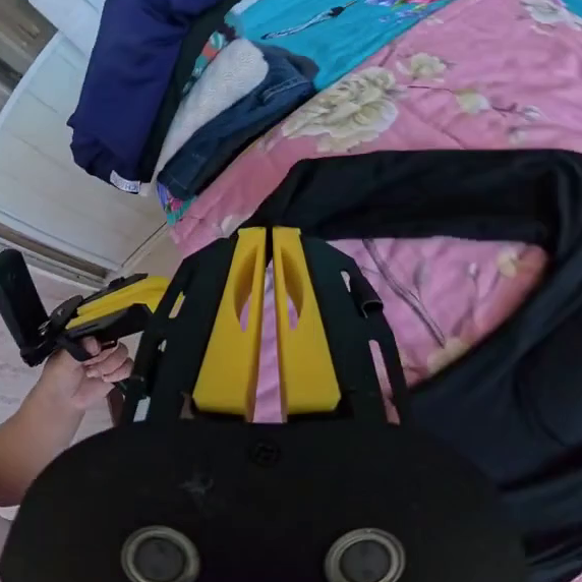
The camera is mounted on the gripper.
Give me the range from the camera to point (100, 331). (in mm) 194
Give me the range from the camera to point (12, 187). (in mm) 799
Give me the range from the camera to point (189, 216). (in mm) 481
Give me the range from the camera to point (196, 341). (in mm) 75
Give me the range from the camera to point (205, 337). (in mm) 76
Give me the range from the camera to point (81, 239). (in mm) 1215
Depth of point (250, 182) from the viewer, in mm? 422
